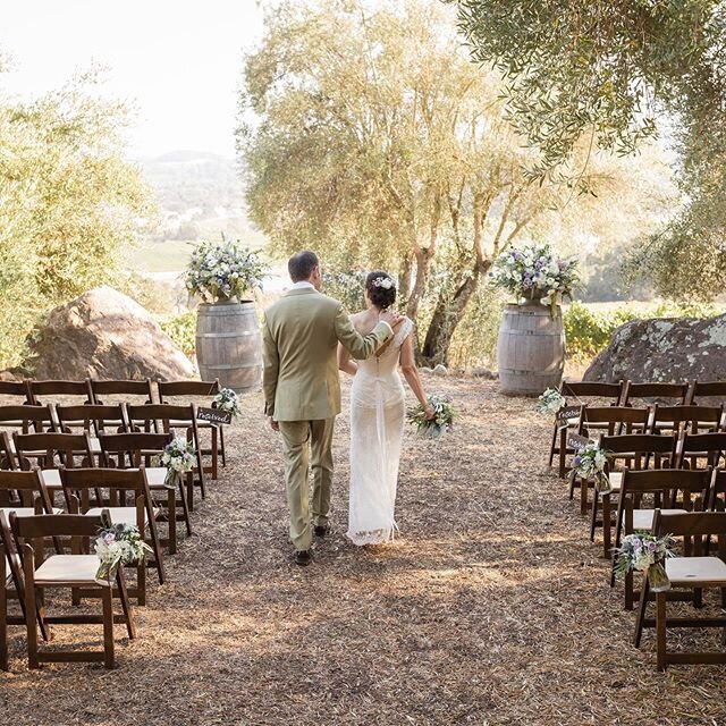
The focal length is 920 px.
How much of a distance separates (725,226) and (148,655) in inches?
391

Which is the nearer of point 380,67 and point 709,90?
point 709,90

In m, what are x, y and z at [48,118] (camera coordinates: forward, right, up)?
(15.23, -5.19, 4.03)

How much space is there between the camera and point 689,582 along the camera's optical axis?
4.42m

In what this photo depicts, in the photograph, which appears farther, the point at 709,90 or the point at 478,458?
the point at 478,458

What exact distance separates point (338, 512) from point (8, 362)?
25.6 feet

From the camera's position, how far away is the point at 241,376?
40.0 feet

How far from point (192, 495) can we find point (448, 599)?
2.58 metres

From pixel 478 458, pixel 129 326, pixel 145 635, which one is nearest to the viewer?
pixel 145 635

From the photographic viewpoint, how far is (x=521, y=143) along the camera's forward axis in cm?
1555

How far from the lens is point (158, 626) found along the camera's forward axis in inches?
201

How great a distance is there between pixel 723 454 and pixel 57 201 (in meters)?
11.2

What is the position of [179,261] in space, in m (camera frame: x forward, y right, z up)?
(26.22, -5.20, 2.88)

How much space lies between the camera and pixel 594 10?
6.51 metres

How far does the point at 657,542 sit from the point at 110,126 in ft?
44.2

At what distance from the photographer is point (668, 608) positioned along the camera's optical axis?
17.3 feet

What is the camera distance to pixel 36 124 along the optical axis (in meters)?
15.1

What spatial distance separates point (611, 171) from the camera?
15.9 meters

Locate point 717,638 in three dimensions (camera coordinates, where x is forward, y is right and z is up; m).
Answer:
(4.86, 1.87, -1.45)

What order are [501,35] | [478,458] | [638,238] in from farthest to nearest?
[638,238] > [478,458] > [501,35]

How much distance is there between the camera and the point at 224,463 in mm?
8688

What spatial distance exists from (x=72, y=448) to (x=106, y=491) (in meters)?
2.19

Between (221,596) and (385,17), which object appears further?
(385,17)
